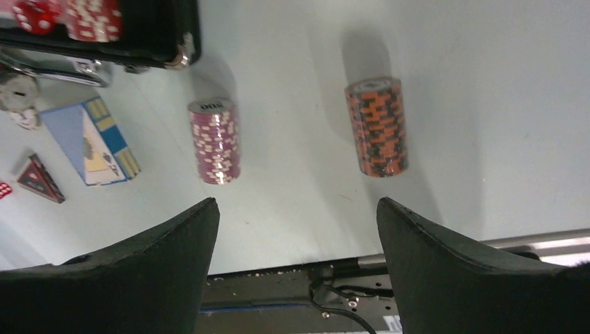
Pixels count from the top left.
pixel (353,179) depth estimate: 280 mm
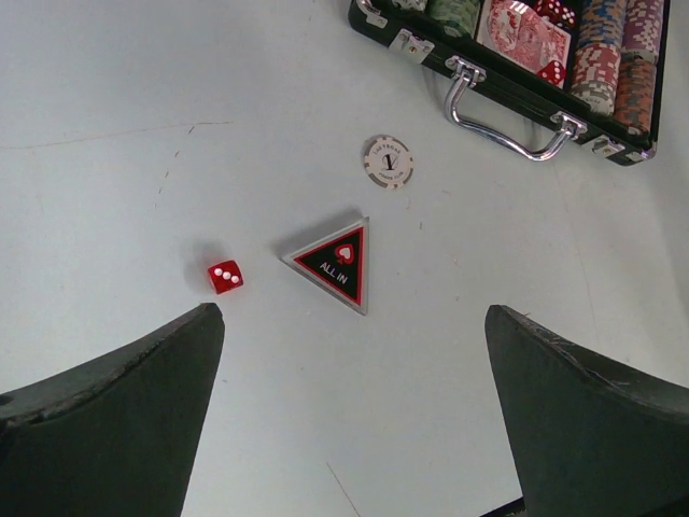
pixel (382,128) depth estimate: 356 mm
